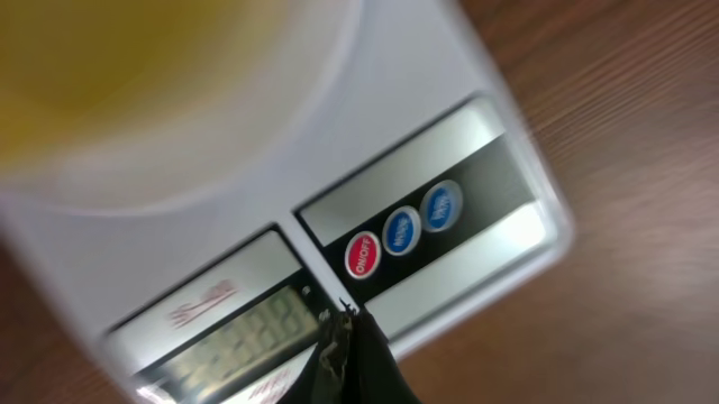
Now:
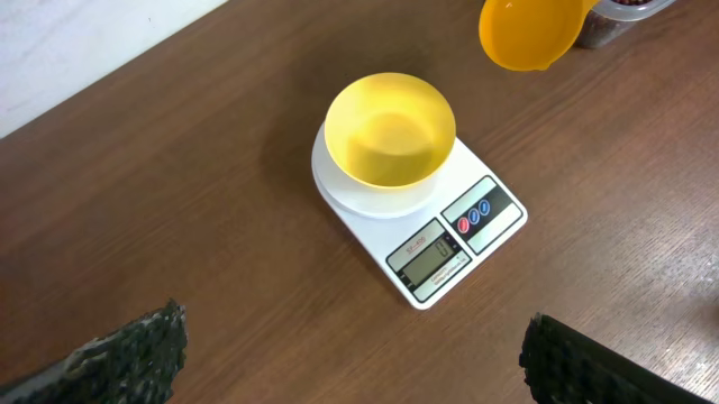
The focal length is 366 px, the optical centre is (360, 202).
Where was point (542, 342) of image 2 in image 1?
on the gripper
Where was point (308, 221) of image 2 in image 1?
out of view
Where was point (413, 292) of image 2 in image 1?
out of view
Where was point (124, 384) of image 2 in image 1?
on the gripper
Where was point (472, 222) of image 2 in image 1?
[392, 250]
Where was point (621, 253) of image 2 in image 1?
out of view
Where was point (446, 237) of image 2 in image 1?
[302, 287]
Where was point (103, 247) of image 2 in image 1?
out of view
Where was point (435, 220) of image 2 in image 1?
[273, 233]
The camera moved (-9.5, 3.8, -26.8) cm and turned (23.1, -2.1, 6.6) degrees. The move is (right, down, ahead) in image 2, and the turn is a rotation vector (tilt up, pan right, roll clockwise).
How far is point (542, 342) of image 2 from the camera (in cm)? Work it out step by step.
In image 1: it moves with the camera, so can't triangulate
Estimated depth ~ 9.1 cm
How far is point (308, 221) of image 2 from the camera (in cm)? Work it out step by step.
In image 1: out of view, so can't triangulate
Estimated depth ~ 40.0 cm
